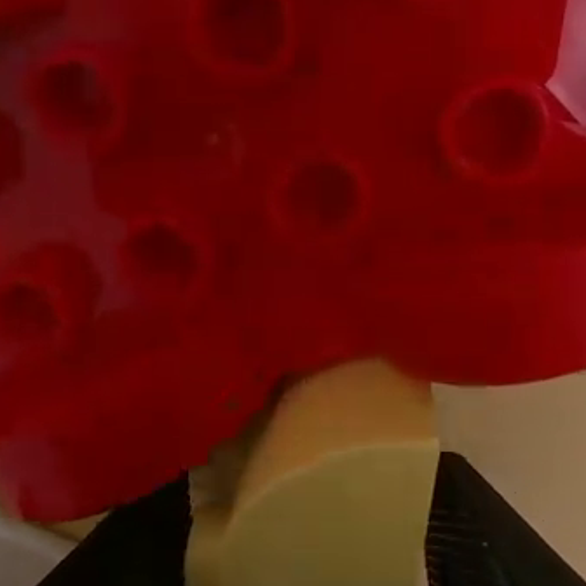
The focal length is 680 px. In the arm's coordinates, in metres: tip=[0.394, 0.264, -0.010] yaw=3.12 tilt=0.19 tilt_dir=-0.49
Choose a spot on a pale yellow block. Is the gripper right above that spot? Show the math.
Pale yellow block: at (325, 565)
Spot straight below the gripper: (309, 496)
Offset right in the image ≈ 0.006 m
Offset up in the image ≈ 0.012 m (measured parallel to the ground, though from here the point appears below the landing spot)
Image right, in the arm's axes = (cos(yaw), sin(yaw)) = (cos(3.12), sin(3.12)) = (-1.000, 0.022)
Image up, in the arm's axes = (-sin(yaw), cos(yaw)) = (-0.022, -1.000)
Move = offset right × image right + offset up × image up = 0.006 × (-1.000, 0.022) + 0.012 × (-0.022, -1.000) = (-0.006, -0.012) m
New position = tip + move = (0.394, 0.264) + (-0.006, -0.012) = (0.388, 0.252) m
Length of the move = √((-0.006)² + (-0.012)²) = 0.013 m
Lined up (within 0.02 m)? 0.013 < 0.02, so yes
